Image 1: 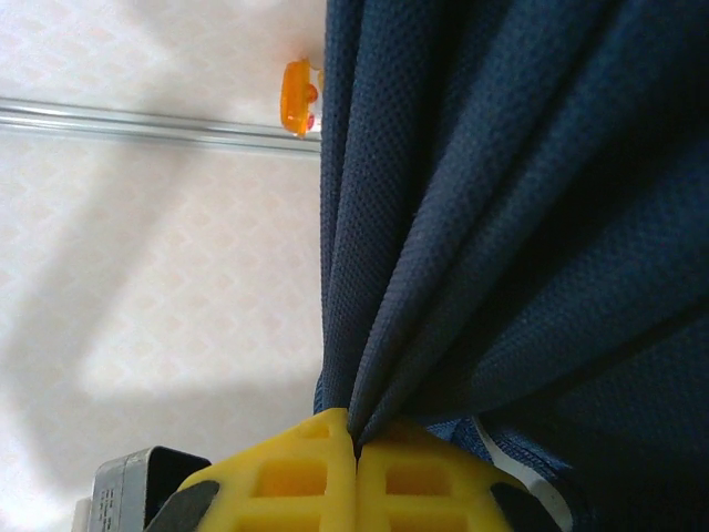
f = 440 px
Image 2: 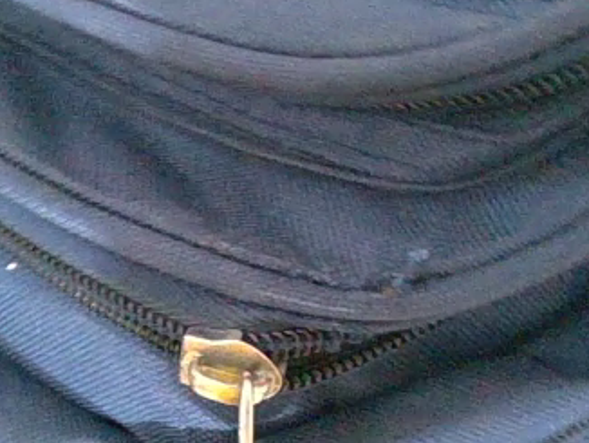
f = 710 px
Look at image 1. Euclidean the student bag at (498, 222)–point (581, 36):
20 mm
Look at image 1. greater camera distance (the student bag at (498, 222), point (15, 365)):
Point (15, 365)
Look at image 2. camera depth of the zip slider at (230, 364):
106 mm
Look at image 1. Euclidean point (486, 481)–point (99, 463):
664 mm
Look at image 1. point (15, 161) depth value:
630 mm
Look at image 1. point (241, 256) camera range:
695 mm
